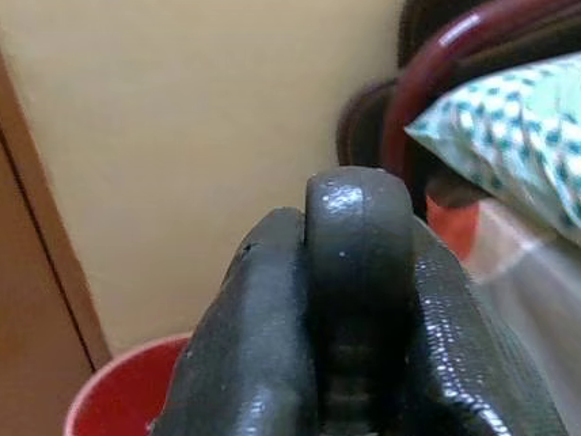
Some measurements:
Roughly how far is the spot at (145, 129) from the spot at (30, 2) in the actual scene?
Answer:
8.2 inches
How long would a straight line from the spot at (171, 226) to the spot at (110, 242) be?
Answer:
3.7 inches
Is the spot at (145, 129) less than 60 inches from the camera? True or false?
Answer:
true
